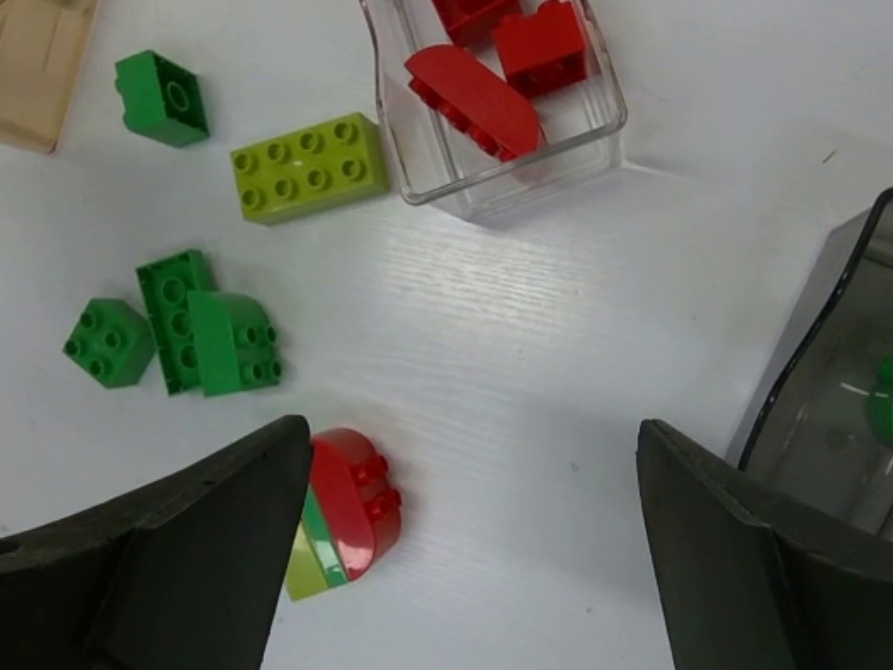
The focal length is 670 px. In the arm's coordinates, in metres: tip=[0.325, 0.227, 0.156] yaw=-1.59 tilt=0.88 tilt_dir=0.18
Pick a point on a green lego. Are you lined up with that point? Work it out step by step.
Green lego: pixel (320, 167)
Spot straight below the gripper: (562, 390)
Gap right in the image ≈ -0.100 m
Gap up in the image ≈ 0.095 m
Image right, in the arm's axes = (cos(yaw), sin(yaw)) = (cos(-1.59), sin(-1.59)) = (-0.019, -1.000)
Image up, in the arm's axes = (-sin(yaw), cos(yaw)) = (1.000, -0.019)
Move = gap right × image right + gap up × image up = -0.100 × (-0.019, -1.000) + 0.095 × (1.000, -0.019) = (0.097, 0.098) m
New position = tip + move = (0.325, 0.227) + (0.097, 0.098) = (0.422, 0.325) m
Distance to move = √(0.097² + 0.098²) = 0.138 m
Lined up (within 0.02 m)? 0.138 ≥ 0.02, so no
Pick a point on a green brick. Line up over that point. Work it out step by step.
Green brick: pixel (109, 344)
Spot straight below the gripper: (562, 390)
Gap right in the image ≈ -0.207 m
Gap up in the image ≈ 0.019 m
Image right, in the arm's axes = (cos(yaw), sin(yaw)) = (cos(-1.59), sin(-1.59)) = (-0.019, -1.000)
Image up, in the arm's axes = (-sin(yaw), cos(yaw)) = (1.000, -0.019)
Move = gap right × image right + gap up × image up = -0.207 × (-0.019, -1.000) + 0.019 × (1.000, -0.019) = (0.023, 0.207) m
New position = tip + move = (0.325, 0.227) + (0.023, 0.207) = (0.348, 0.434) m
Distance to move = √(0.023² + 0.207²) = 0.208 m
Lined up before the move (within 0.02 m)? 0.208 ≥ 0.02, so no
